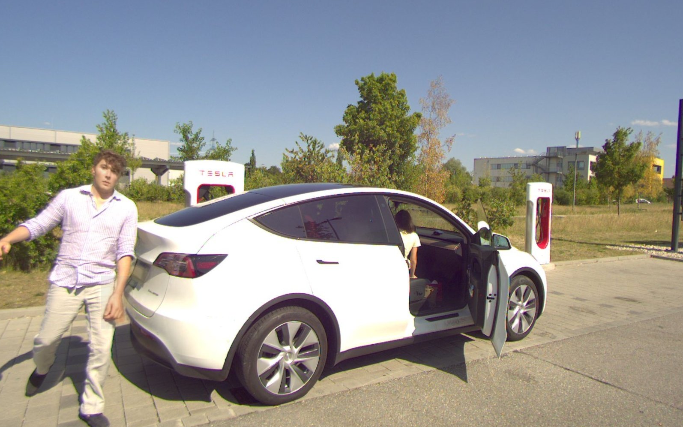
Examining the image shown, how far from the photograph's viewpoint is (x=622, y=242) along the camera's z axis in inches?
534

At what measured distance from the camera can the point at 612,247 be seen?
12.7m

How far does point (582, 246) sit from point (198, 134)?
11199 mm

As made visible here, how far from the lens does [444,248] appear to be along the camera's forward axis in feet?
15.0

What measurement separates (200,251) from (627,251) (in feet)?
40.5

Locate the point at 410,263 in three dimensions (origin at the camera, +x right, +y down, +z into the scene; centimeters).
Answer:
(76, 53, 474)

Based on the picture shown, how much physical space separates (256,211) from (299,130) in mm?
30082

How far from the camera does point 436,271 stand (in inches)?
198

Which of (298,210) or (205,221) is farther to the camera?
(298,210)

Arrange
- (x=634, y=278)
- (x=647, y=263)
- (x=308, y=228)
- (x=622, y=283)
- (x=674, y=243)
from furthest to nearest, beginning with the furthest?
1. (x=674, y=243)
2. (x=647, y=263)
3. (x=634, y=278)
4. (x=622, y=283)
5. (x=308, y=228)

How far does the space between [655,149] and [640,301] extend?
2255 inches

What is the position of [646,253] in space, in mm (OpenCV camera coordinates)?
(8489, 1059, 12084)

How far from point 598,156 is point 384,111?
2138cm

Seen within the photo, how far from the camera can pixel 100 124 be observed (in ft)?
81.0

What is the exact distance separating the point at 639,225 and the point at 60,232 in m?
24.5

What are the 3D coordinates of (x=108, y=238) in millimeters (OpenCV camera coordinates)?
(-1693, 174, 3011)

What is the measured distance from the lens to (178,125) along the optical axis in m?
7.13

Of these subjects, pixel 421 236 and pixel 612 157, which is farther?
pixel 612 157

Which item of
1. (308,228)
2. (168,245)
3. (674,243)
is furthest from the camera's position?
(674,243)

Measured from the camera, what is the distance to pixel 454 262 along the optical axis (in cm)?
462

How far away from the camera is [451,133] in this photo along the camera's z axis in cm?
2946

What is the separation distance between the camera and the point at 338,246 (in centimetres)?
352

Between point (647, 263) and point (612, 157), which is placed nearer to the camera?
point (647, 263)
